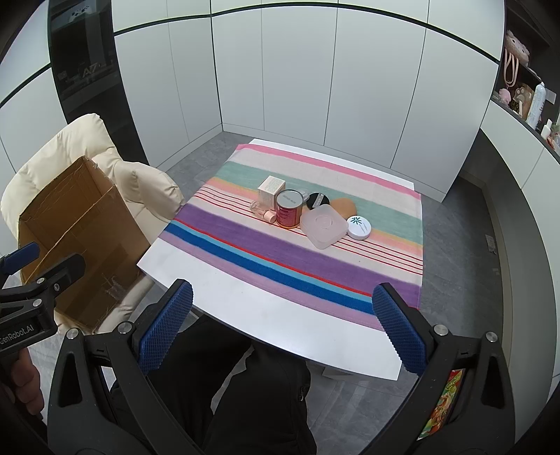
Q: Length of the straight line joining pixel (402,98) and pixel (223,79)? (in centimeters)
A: Looks like 124.5cm.
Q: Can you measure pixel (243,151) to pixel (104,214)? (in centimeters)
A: About 45.9cm, straight-line.
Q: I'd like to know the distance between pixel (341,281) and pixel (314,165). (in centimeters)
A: Close to 35.3cm.
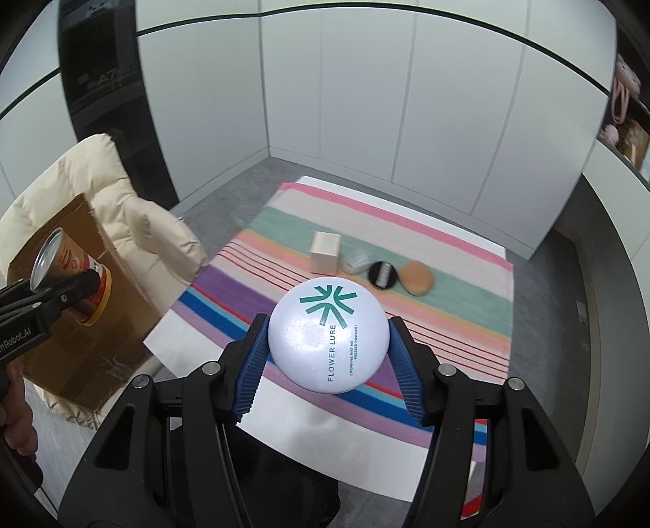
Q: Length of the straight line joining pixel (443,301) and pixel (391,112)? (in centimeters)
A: Looks like 100.5cm.
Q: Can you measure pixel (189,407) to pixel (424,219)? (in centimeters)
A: About 56.3cm, straight-line.
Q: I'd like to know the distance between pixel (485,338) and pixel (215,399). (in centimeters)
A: Close to 42.4cm.
